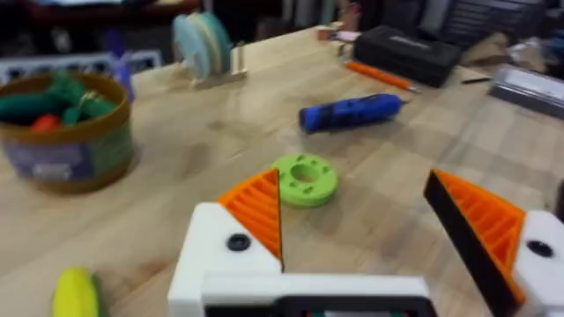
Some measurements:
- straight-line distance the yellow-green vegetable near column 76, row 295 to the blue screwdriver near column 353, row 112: 17.7in
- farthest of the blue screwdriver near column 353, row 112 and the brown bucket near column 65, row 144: the blue screwdriver
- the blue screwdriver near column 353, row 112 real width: 1.9in
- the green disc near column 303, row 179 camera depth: 17.2in
